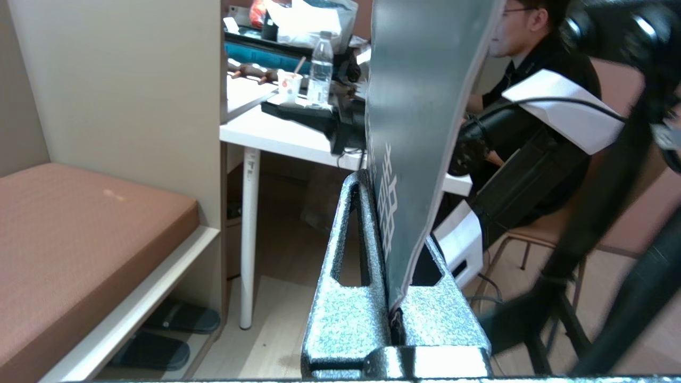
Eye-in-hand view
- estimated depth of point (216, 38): 0.722 metres
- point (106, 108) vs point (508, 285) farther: point (508, 285)
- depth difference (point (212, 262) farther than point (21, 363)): 0.519 metres
